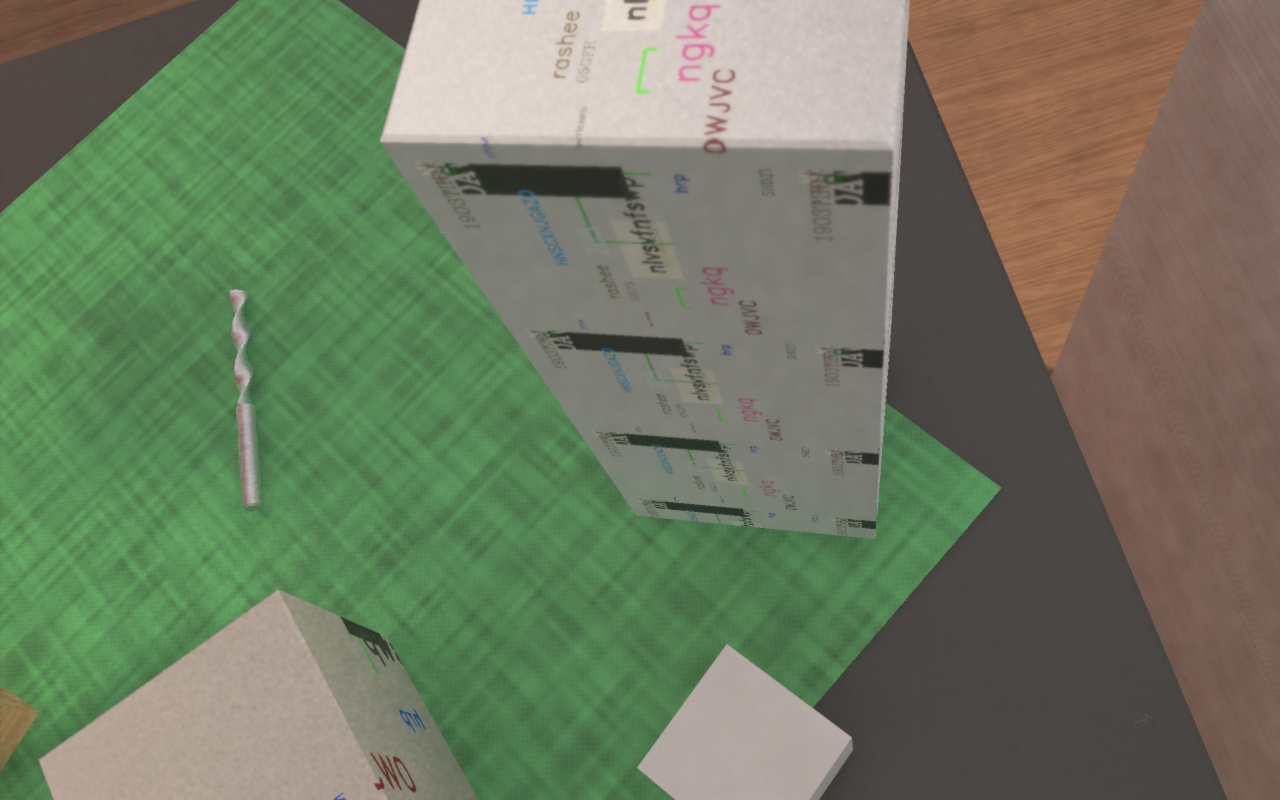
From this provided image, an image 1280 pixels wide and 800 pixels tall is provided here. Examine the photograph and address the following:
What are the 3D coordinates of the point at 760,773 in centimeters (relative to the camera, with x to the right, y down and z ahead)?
(2.9, 9.0, 25.8)

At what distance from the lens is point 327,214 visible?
39.6 centimetres

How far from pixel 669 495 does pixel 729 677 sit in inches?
2.20

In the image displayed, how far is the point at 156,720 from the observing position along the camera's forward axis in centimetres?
25.9

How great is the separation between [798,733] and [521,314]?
0.129m

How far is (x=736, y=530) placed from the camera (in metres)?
0.321

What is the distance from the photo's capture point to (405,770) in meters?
0.265

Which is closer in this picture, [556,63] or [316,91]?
[556,63]

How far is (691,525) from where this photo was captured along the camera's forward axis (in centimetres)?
32.4

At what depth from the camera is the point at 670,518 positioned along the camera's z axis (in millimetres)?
325

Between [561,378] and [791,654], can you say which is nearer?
[561,378]

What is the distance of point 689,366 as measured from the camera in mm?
213

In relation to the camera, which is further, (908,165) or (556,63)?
(908,165)

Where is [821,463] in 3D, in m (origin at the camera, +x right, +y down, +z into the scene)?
(0.043, 0.015, 0.256)

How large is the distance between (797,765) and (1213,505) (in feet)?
2.190

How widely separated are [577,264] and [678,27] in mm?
45

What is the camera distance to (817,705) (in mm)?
299
